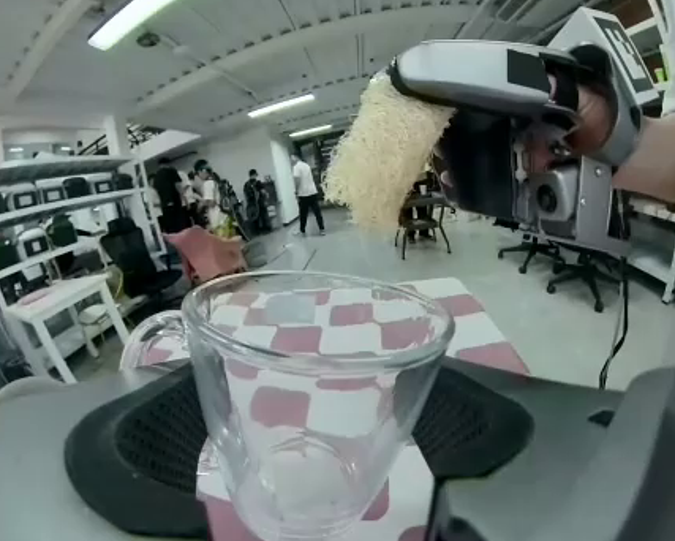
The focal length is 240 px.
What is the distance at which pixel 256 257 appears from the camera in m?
3.388

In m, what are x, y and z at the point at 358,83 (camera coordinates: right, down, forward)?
(0.488, -3.619, 3.833)

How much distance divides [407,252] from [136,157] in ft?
11.848

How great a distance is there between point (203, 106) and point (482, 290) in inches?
189.40

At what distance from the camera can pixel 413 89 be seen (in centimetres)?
9.6

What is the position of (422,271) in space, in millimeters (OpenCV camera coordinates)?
(872, 17, 2407)

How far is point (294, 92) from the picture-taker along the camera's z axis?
12.302 ft

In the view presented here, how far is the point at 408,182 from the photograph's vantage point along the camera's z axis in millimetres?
108

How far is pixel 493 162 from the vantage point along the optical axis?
140 millimetres

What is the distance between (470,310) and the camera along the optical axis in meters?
0.373

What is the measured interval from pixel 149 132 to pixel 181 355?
6.573 m

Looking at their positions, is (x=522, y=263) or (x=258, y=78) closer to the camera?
(x=522, y=263)

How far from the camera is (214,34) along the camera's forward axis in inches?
62.30

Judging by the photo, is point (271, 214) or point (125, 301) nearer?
point (125, 301)

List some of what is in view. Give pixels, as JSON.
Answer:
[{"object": "cup", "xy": [318, 405]}, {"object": "handle", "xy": [141, 337]}]

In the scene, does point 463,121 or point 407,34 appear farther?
point 407,34

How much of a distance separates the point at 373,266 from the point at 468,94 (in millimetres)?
2684

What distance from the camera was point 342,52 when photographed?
264.8 cm
